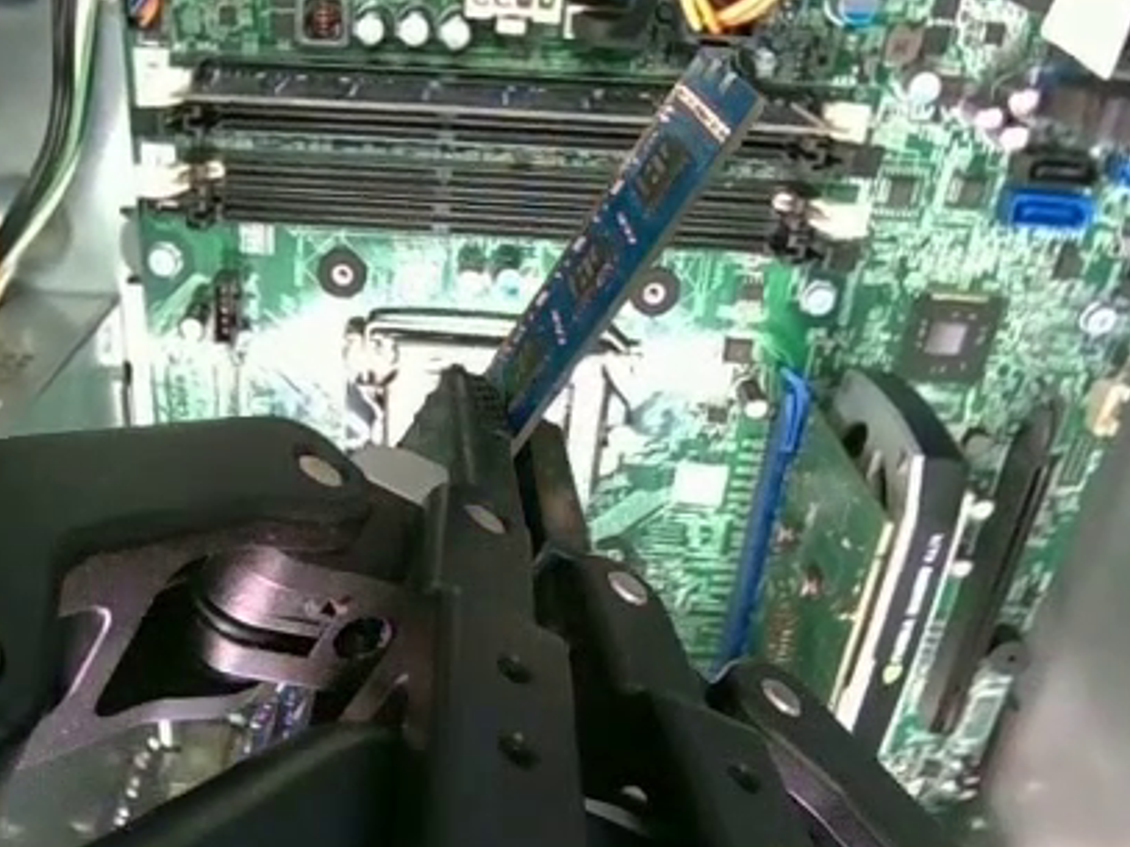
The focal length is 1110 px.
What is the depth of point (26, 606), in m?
0.079
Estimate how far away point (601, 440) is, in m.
0.281
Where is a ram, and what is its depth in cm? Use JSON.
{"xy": [637, 251], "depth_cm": 15.0}
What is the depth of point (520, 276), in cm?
26.2
